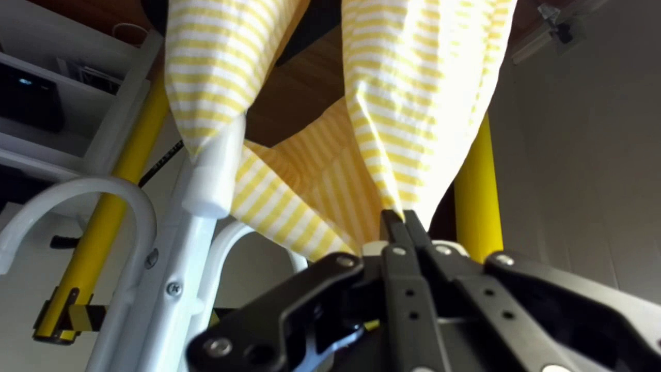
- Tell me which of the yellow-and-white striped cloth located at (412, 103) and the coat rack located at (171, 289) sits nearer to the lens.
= yellow-and-white striped cloth
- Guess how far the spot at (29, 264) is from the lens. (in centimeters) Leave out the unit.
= 123.1
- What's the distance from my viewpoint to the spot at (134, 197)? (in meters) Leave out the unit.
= 0.296
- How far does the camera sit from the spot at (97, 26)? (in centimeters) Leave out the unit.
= 134.9
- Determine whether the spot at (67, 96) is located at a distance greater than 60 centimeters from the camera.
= yes
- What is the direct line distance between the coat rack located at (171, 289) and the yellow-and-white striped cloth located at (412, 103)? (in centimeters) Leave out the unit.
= 20.7
